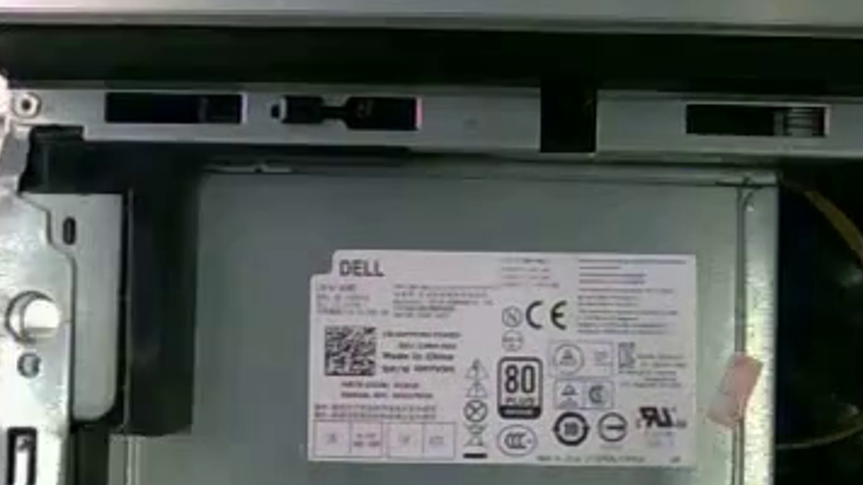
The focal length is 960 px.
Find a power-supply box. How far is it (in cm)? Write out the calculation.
Position in the image: (444, 367)
Opposite edges: (195, 349), (770, 365)
Apparent size = sqrt((770 - 195)**2 + (365 - 349)**2) = 575 px
Real size ~ 11.5 cm
Depth = focal length * real size / apparent size = 960 * 11.5 / 575 = 19.2 cm
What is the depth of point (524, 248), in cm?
19.3
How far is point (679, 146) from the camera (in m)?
0.18
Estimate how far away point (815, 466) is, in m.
0.34
